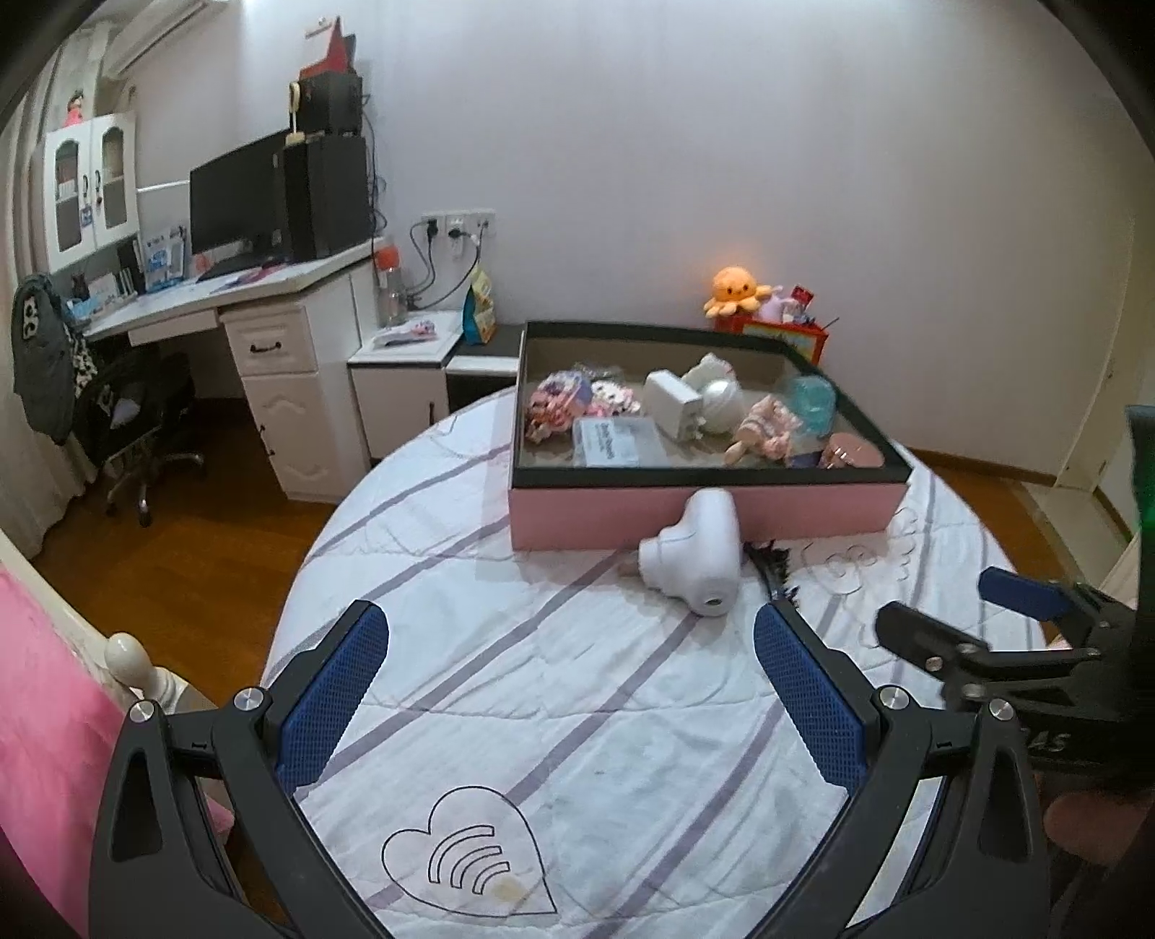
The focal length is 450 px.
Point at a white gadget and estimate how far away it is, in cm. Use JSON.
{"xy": [695, 553], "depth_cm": 21.3}
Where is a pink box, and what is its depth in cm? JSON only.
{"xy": [602, 516], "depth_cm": 24.9}
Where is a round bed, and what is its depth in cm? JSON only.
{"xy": [578, 723], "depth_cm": 17.8}
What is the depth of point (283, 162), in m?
0.794
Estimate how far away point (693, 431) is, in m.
0.348
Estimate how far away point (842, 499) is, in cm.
25.5
